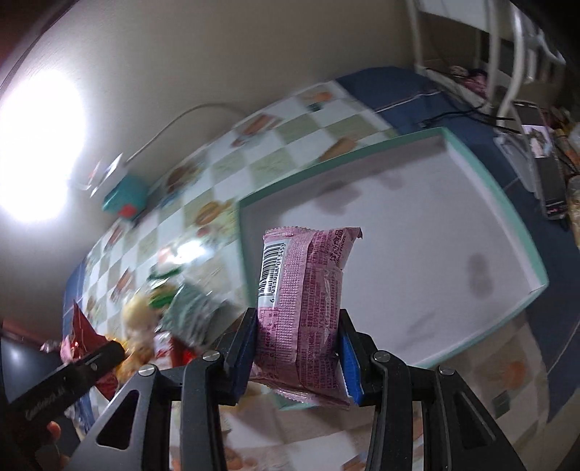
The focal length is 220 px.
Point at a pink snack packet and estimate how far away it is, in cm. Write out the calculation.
Position in the image: (303, 262)
Edges: (257, 309), (338, 316)
Apparent size = √((338 − 257)² + (316 − 309)²) = 81 px
Actual size ≈ 3.8 cm
Distance from the camera = focal length × actual size ÷ apparent size = 220 × 3.8 ÷ 81 = 10.3 cm
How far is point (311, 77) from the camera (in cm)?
36.0
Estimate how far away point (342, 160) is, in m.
0.244
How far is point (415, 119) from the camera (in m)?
0.262
